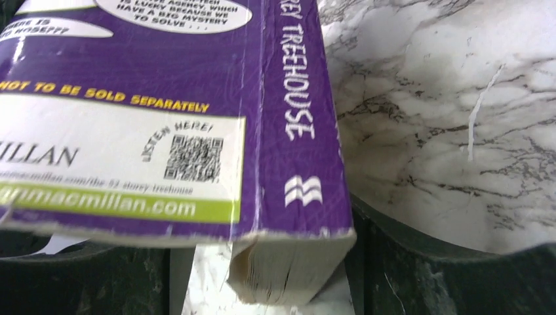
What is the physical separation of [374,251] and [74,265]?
0.079 metres

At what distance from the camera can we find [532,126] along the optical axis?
9.7cm

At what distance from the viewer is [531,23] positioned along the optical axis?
0.354ft

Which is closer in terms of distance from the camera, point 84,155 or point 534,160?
point 84,155

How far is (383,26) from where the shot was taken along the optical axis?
171 mm

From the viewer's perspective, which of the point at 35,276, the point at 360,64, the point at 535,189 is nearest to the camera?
the point at 35,276

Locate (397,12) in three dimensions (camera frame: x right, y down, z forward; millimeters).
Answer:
(69, -86, 165)

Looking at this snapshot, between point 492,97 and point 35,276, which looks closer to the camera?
point 35,276

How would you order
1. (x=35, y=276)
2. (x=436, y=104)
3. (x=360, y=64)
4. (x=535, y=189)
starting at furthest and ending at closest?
(x=360, y=64) → (x=436, y=104) → (x=535, y=189) → (x=35, y=276)

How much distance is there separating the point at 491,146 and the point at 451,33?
0.062 meters

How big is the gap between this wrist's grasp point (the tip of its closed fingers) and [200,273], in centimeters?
16.3

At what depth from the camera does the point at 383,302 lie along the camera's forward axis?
8.4 cm

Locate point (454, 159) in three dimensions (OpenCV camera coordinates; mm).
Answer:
(71, 0, 114)

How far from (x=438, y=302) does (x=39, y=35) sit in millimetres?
123

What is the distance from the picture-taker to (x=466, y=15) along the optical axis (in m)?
0.129

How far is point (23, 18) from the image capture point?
0.084m

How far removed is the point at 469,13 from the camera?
0.129 meters

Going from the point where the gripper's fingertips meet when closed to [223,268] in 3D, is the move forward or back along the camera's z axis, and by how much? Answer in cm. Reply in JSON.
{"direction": "forward", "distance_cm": 8.5}

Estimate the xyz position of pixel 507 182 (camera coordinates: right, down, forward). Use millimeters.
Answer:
(79, 8, 97)

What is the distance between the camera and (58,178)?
0.061 meters

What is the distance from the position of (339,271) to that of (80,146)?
123mm

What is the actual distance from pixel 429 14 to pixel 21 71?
17.1cm

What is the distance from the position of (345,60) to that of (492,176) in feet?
0.393

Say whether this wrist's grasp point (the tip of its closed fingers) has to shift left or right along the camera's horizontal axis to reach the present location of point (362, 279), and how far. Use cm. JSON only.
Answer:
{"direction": "right", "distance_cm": 3.7}

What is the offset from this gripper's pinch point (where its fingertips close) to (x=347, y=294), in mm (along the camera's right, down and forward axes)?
(39, 46, -15)

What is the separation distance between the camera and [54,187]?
60 millimetres

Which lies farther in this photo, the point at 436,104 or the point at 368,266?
the point at 436,104
